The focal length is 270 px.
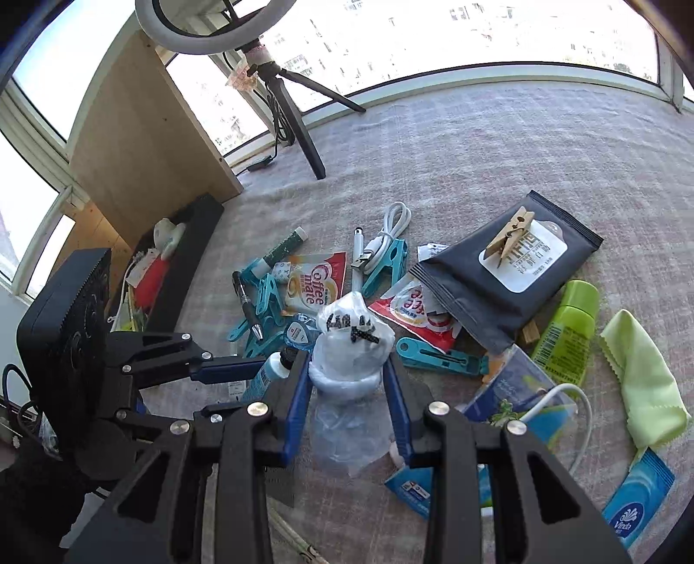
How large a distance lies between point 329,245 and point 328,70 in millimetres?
368

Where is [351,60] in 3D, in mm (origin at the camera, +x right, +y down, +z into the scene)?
(7, -404, 343)

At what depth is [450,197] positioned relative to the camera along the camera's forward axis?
227 mm

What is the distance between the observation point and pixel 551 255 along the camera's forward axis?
0.142 meters

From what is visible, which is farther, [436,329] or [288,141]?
[288,141]

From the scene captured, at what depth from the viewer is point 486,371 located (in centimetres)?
13.2

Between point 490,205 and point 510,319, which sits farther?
point 490,205

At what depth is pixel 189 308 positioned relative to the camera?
338 mm

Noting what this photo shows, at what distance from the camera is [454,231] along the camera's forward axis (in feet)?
0.685

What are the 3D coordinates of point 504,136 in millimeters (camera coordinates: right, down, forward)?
(182, -178, 233)

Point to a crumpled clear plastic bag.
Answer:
(351, 343)

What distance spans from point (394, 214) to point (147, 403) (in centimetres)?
43.0

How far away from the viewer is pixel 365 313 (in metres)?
0.113

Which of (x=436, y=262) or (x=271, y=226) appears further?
(x=271, y=226)

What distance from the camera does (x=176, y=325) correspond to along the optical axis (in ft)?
1.111

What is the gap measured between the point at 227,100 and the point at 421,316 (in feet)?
1.837

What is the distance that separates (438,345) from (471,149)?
225 mm

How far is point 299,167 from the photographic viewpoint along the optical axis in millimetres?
380

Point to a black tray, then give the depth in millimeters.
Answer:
(174,269), 342 millimeters
